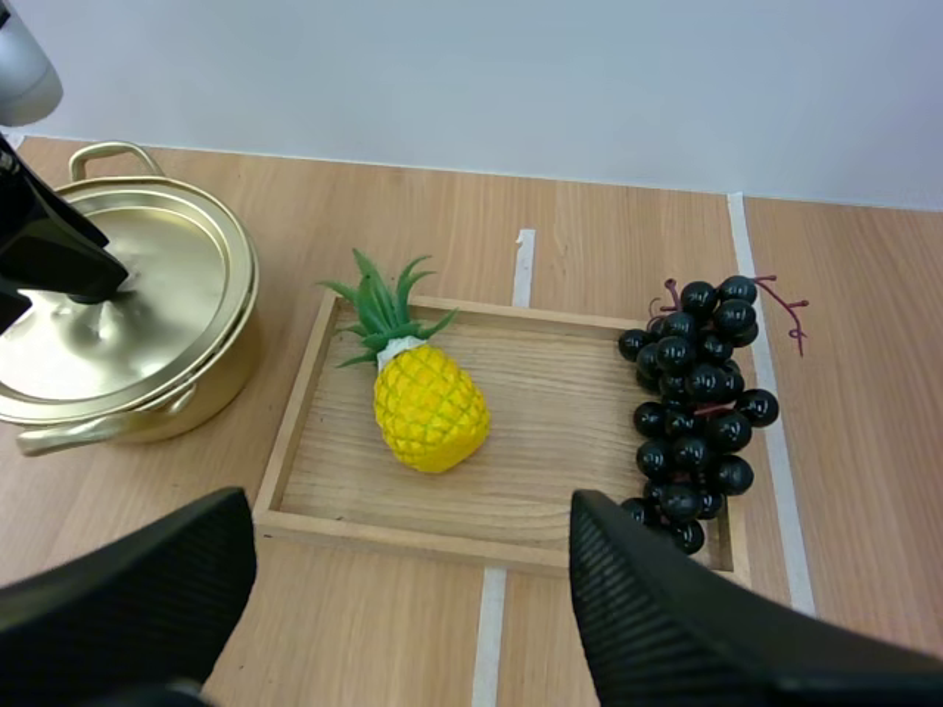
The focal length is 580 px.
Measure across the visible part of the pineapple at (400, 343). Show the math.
Physical span ≈ 12.2 cm
Edge pixels: (376, 269), (442, 471)
Apparent span = √((442 - 376)² + (471 - 269)²) = 213 px
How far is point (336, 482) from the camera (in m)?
0.33
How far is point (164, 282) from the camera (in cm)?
32.2
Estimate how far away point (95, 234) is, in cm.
31.8
